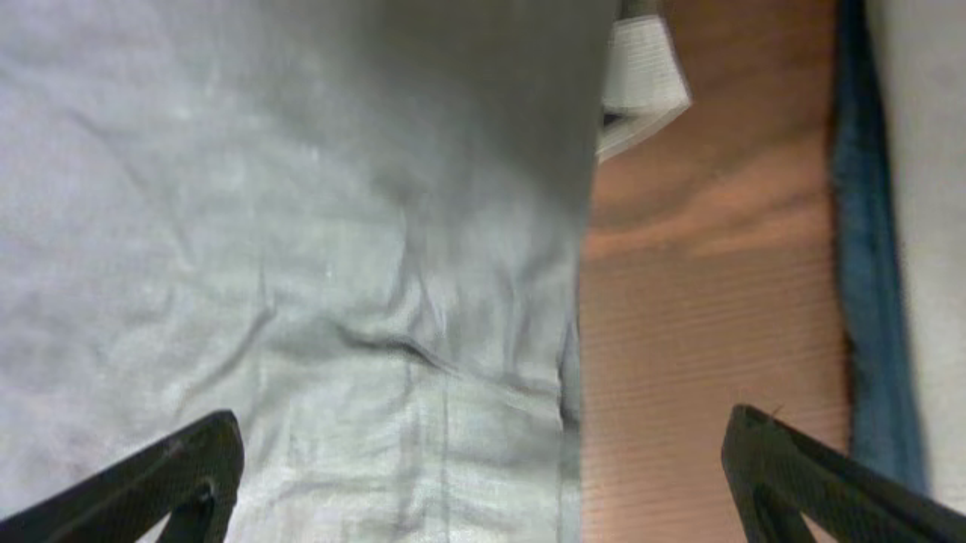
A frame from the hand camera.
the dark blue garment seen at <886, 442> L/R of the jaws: Right.
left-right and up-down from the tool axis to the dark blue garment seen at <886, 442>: Right 6.0 inches / down 2.5 inches.
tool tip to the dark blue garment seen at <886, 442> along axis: 2.7 inches.
